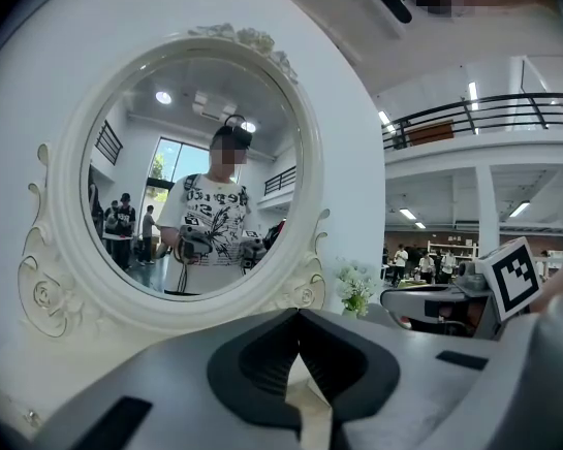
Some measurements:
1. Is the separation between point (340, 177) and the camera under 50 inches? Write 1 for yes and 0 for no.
1
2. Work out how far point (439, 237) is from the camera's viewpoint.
That's 420.7 centimeters.
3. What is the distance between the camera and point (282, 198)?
About 37.1 centimeters from the camera.
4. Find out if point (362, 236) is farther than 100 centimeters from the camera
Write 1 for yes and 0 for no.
0
